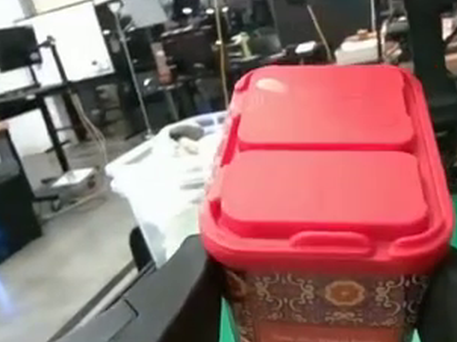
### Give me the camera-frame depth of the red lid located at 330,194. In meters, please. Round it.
0.09 meters

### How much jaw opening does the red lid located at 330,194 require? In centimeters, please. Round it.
4 centimeters

